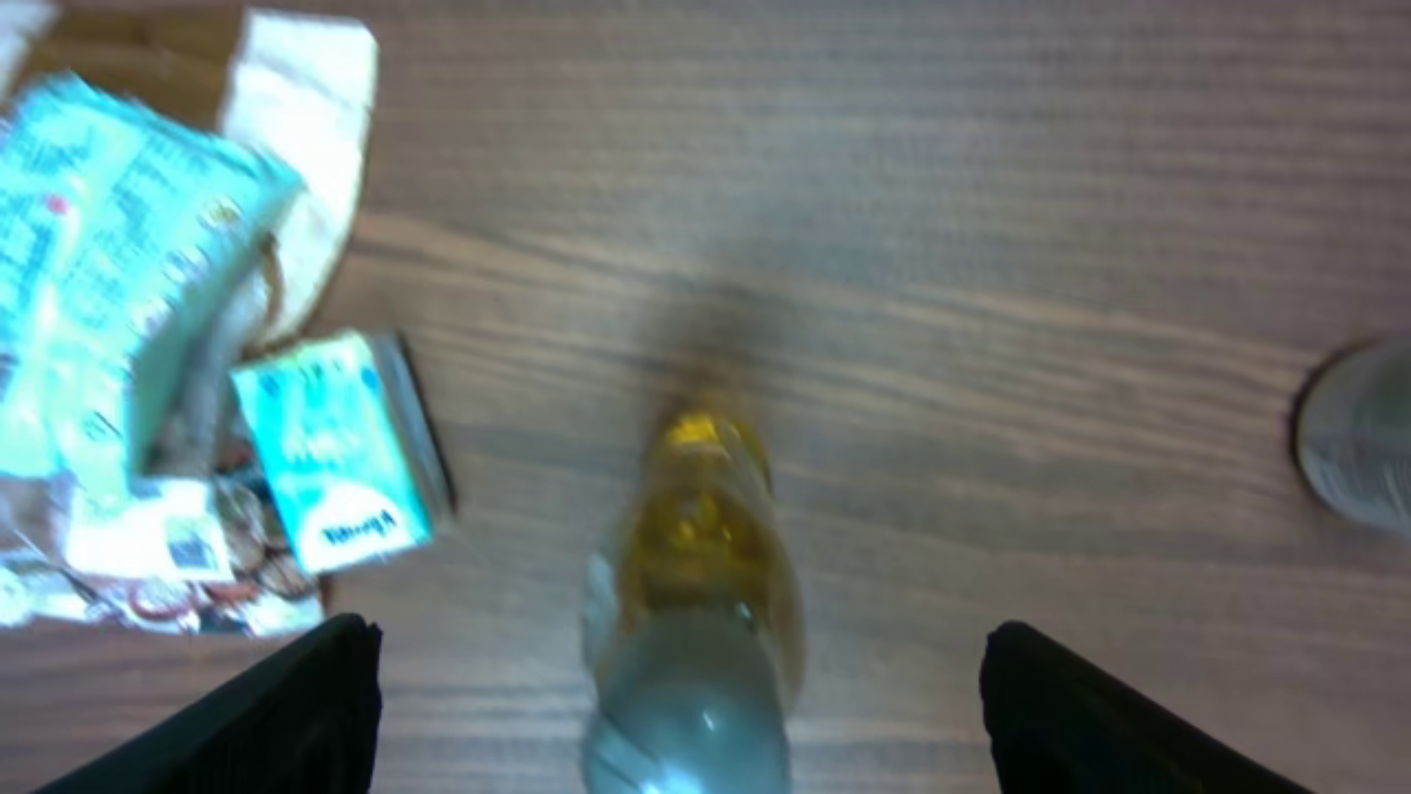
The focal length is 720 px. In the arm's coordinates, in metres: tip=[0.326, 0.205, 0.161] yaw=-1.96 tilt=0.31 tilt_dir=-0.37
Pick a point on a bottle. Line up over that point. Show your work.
Bottle: at (1354, 406)
Spot straight below the gripper: (705, 434)
Error right in the image ≈ 0.209 m
Error up in the image ≈ 0.015 m
Image right, in the arm's axes = (cos(yaw), sin(yaw)) = (cos(-1.96), sin(-1.96)) = (-0.379, -0.925)
Image up, in the arm's axes = (-sin(yaw), cos(yaw)) = (0.925, -0.379)
Move = error right * image right + error up * image up = 0.209 * (-0.379, -0.925) + 0.015 * (0.925, -0.379) = (-0.065, -0.199) m
New position = tip + move = (0.326, 0.205) + (-0.065, -0.199) = (0.261, 0.006) m
Length of the move = sqrt((-0.065)^2 + (-0.199)^2) = 0.209 m
Lined up before the move (within 0.02 m)? 0.209 >= 0.02, so no
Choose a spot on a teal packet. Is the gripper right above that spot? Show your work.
Teal packet: at (331, 406)
Spot straight below the gripper: (705, 434)
Error right in the image ≈ -0.125 m
Error up in the image ≈ 0.012 m
Image right, in the arm's axes = (cos(yaw), sin(yaw)) = (cos(-1.96), sin(-1.96)) = (-0.379, -0.925)
Image up, in the arm's axes = (-sin(yaw), cos(yaw)) = (0.925, -0.379)
Move = error right * image right + error up * image up = -0.125 * (-0.379, -0.925) + 0.012 * (0.925, -0.379) = (0.058, 0.111) m
New position = tip + move = (0.326, 0.205) + (0.058, 0.111) = (0.384, 0.316) m
Length of the move = sqrt(0.058^2 + 0.111^2) = 0.125 m
Lined up (within 0.02 m)? 0.125 >= 0.02, so no
